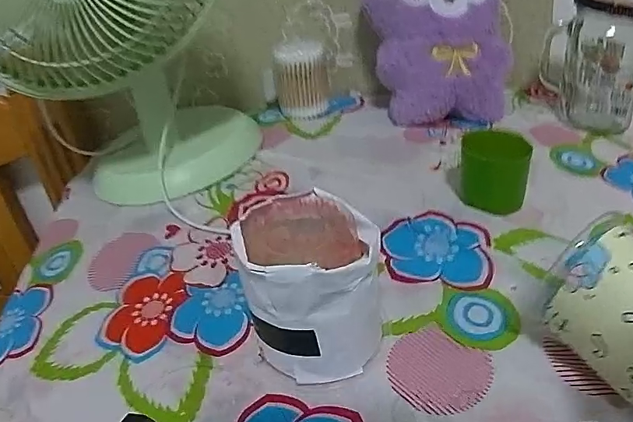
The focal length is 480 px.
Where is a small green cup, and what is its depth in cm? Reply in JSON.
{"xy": [494, 171], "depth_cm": 31.3}
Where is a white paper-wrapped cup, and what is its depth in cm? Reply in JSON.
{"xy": [307, 300], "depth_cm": 20.0}
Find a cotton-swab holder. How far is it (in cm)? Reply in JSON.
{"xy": [300, 76], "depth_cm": 45.0}
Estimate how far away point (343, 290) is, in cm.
20.2
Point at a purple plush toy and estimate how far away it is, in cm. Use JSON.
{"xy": [444, 22], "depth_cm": 38.9}
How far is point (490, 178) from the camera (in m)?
0.317
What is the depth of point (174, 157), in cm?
39.3
